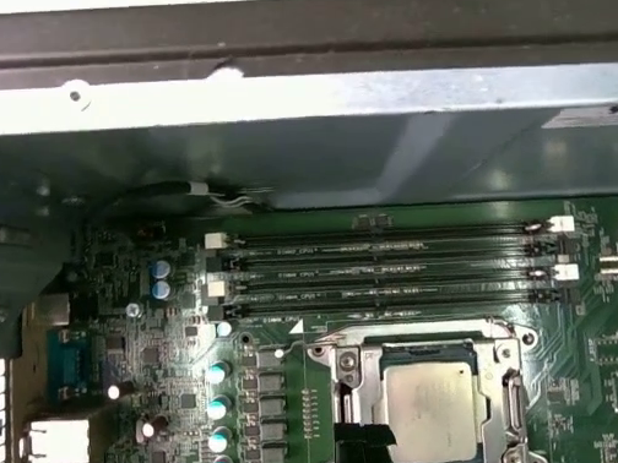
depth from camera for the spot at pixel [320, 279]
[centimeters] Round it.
About 22 centimeters from the camera.

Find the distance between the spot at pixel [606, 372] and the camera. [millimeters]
Looks like 211 millimeters.

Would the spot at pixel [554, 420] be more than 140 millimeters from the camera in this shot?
Yes

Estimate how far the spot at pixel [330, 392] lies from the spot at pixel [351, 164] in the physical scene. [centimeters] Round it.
About 11 centimeters apart.

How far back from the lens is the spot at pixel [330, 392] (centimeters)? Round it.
21 centimeters, roughly.

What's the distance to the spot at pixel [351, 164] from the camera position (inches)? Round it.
6 inches.

